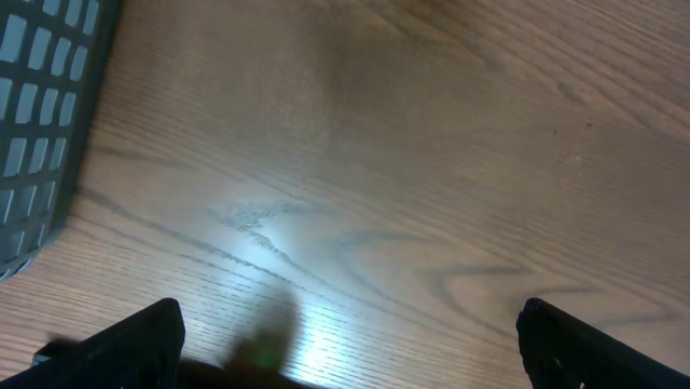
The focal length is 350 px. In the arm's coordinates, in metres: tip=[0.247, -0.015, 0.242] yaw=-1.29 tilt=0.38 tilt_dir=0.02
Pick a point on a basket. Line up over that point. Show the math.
Basket: pixel (37, 120)
Where the gripper would land: (319, 205)
Gap right in the image ≈ -0.196 m
Gap up in the image ≈ 0.069 m
Image right, in the arm's axes = (cos(yaw), sin(yaw)) = (cos(-1.29), sin(-1.29)) = (0.277, -0.961)
Image up, in the arm's axes = (-sin(yaw), cos(yaw)) = (0.961, 0.277)
Move = gap right × image right + gap up × image up = -0.196 × (0.277, -0.961) + 0.069 × (0.961, 0.277) = (0.012, 0.207) m
Target = tip + move = (0.247, -0.015) + (0.012, 0.207) = (0.259, 0.192) m
Length of the move = √(0.012² + 0.207²) = 0.207 m
Already lined up (within 0.02 m)? 0.207 ≥ 0.02, so no
